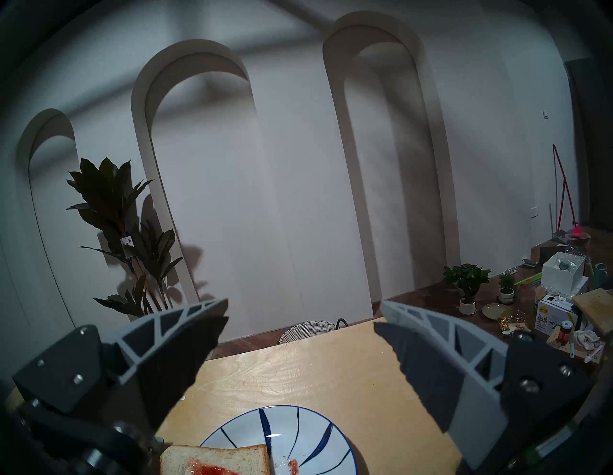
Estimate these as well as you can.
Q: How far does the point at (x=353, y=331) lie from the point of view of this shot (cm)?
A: 48.0 cm.
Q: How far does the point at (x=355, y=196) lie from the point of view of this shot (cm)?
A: 176.5 cm.
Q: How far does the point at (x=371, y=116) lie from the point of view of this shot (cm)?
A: 167.5 cm.
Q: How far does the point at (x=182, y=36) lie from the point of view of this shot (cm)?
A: 125.8 cm.
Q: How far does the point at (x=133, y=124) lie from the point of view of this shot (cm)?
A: 132.5 cm.
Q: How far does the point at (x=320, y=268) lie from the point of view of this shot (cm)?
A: 163.8 cm.
